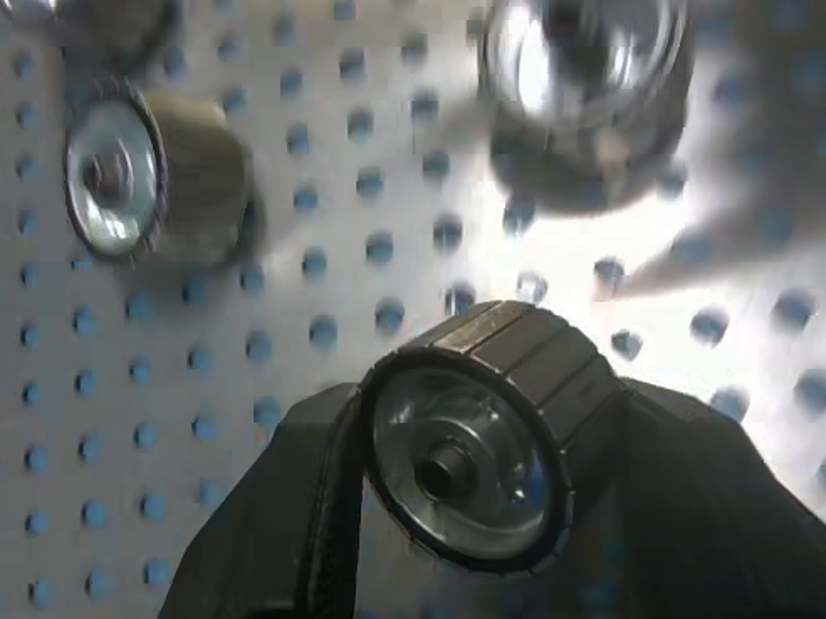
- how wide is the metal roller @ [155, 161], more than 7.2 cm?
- No
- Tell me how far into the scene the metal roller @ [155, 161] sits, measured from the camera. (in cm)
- About 13.4 cm
